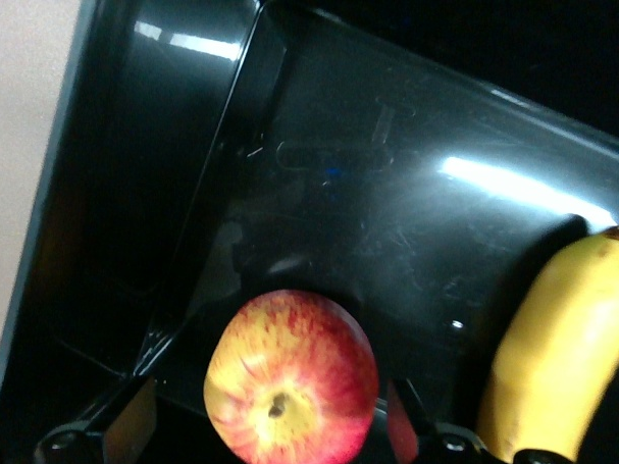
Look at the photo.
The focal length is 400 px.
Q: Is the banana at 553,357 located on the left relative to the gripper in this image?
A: nope
